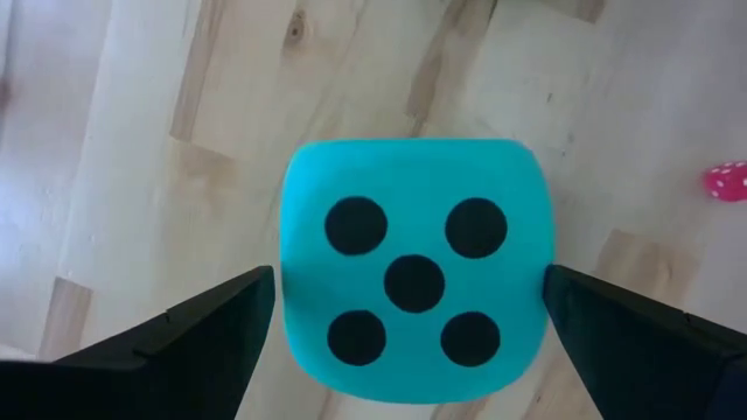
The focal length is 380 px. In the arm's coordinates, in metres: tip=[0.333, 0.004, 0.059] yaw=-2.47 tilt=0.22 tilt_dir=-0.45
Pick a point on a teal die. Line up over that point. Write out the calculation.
Teal die: pixel (414, 286)
Where the gripper would land: (411, 279)
Gap right in the image ≈ 0.001 m
Gap up in the image ≈ 0.001 m
Image right, in the arm's axes = (cos(yaw), sin(yaw)) = (cos(-2.47), sin(-2.47)) = (-0.783, -0.622)
Image up, in the arm's axes = (-sin(yaw), cos(yaw)) = (0.622, -0.783)
Move = gap right * image right + gap up * image up = 0.001 * (-0.783, -0.622) + 0.001 * (0.622, -0.783) = (0.000, -0.001) m
Goal = tip + move = (0.333, 0.004) + (0.000, -0.001) = (0.333, 0.003) m
Length of the move = sqrt(0.000^2 + (-0.001)^2) = 0.001 m
Lined up before moving (within 0.02 m)? 0.001 < 0.02, so yes
